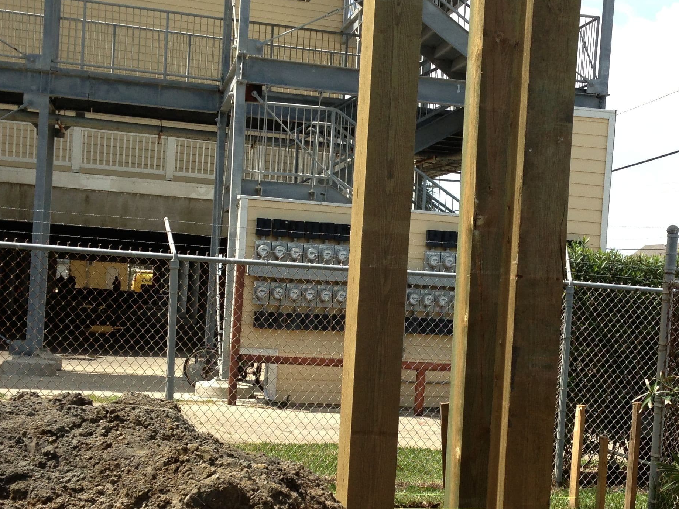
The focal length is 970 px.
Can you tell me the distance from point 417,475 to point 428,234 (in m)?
6.79

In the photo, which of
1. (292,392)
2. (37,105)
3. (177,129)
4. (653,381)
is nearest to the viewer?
(653,381)

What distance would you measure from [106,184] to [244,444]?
14.3 metres

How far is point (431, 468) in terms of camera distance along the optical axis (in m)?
8.72

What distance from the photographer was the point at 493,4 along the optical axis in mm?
4578

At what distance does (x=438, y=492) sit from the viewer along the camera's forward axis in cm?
730

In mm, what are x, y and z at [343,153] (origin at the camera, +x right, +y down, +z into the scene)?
(86, -1668, 16217)

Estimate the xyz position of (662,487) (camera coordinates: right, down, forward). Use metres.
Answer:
(2.20, 1.59, 6.37)

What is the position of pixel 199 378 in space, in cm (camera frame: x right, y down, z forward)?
(-218, 195, 1529)

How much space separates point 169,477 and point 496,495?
1492 millimetres

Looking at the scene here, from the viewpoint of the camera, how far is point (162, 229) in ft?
73.7

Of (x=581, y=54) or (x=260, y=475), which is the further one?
(x=581, y=54)

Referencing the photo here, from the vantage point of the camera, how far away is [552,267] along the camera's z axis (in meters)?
4.35

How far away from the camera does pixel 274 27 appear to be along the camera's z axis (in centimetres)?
2281

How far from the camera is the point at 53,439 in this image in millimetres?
4560

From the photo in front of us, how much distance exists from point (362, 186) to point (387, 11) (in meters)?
0.83

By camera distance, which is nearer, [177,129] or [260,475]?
[260,475]

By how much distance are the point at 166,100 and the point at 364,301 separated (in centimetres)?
1358

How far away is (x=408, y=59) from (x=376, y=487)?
206 cm

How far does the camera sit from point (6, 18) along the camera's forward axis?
2339 centimetres

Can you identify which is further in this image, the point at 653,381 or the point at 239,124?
the point at 239,124

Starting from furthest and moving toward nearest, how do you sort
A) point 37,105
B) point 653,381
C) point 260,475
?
point 37,105
point 653,381
point 260,475

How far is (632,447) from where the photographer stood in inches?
234
